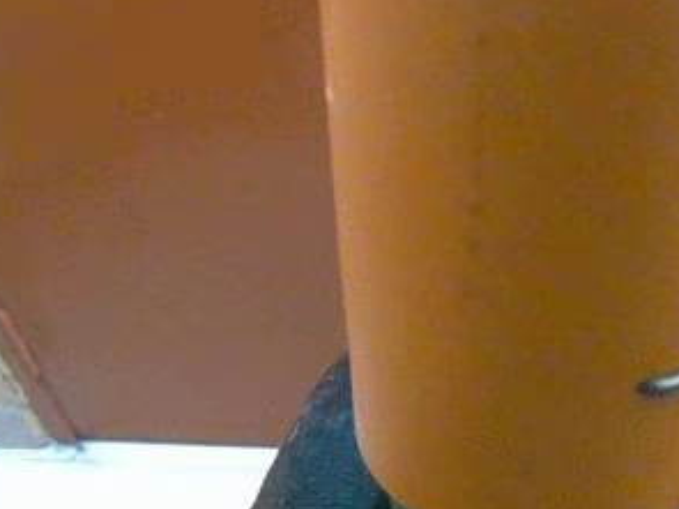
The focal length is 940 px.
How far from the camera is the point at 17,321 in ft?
3.675

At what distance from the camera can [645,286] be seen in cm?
5.5

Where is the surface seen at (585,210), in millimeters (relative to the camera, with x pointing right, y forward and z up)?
(14, 52, 2)

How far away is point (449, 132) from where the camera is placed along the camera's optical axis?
0.175 ft

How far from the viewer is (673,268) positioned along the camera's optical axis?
54mm

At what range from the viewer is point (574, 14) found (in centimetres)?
4.7

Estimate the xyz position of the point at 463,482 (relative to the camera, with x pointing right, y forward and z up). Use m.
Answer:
(0.008, 0.056, -0.014)

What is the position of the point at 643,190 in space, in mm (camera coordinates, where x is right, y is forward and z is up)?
(17, 51, 4)

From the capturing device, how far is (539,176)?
5.2cm

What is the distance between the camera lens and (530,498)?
55 millimetres

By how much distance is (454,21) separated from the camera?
0.050 meters

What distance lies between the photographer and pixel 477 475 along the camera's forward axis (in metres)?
0.056
